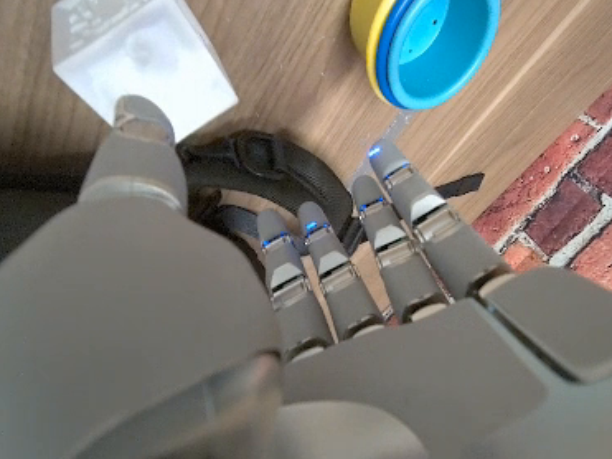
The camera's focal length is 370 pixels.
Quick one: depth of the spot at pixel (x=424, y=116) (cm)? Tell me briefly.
Estimated at 33.9 cm.
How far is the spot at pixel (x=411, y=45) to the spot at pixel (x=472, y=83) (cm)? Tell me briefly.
Roughly 11.5 cm in a straight line.
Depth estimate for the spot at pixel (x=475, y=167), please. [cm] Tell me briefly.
43.3 cm or so.
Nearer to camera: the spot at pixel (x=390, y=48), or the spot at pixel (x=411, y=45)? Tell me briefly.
The spot at pixel (x=390, y=48) is the nearer one.
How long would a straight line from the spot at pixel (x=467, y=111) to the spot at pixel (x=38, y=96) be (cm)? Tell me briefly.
Around 33.9 cm.
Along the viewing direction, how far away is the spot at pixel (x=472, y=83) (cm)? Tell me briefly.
That's 33.3 cm.
